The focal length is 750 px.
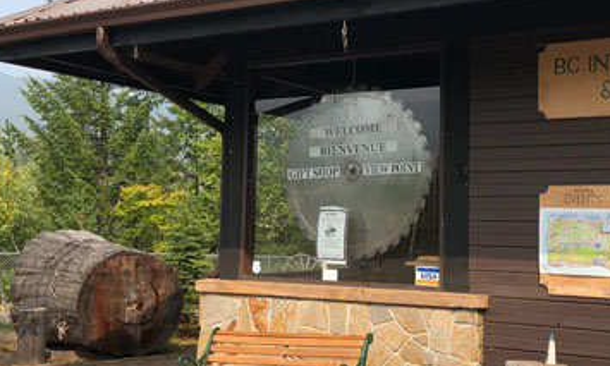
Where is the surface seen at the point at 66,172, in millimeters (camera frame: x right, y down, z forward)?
(-8041, -337, 25530)

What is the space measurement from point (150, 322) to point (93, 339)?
89 cm

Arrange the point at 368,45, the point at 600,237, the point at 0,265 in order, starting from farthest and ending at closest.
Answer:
1. the point at 0,265
2. the point at 368,45
3. the point at 600,237

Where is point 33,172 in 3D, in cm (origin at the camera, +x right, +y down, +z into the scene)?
(-1027, -38, 2874)

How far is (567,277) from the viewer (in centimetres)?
532

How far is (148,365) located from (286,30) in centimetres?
589

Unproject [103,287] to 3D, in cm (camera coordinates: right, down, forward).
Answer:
(-291, 153, 1091)

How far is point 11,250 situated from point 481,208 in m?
24.0

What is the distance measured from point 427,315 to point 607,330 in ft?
4.35

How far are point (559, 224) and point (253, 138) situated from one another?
116 inches

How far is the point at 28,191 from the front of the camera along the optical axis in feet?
91.3

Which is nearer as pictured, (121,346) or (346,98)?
(346,98)

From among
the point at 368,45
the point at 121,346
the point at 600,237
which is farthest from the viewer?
the point at 121,346

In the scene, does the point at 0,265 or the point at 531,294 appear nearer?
the point at 531,294

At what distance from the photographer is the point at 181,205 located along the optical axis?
20331mm

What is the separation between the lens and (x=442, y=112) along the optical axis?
5998 millimetres

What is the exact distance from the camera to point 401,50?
622cm

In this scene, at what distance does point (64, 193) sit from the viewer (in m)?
26.0

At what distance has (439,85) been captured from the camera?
6065mm

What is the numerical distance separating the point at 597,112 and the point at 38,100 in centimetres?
2396

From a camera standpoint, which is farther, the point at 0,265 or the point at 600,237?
the point at 0,265

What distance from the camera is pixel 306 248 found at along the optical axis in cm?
673

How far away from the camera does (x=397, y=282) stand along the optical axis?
606 centimetres
